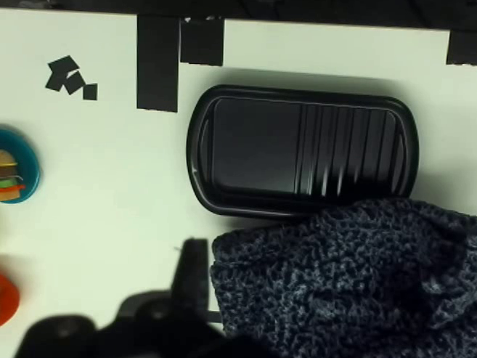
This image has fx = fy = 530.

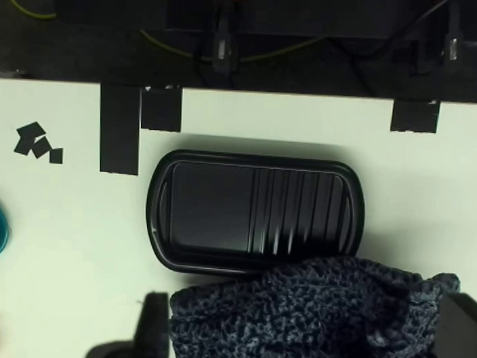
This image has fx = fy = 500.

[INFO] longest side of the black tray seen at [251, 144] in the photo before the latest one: 10 in.
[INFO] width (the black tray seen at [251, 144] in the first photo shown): 6 in.
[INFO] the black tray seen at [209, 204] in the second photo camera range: 25 in.
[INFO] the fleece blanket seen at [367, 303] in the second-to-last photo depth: 22 in.
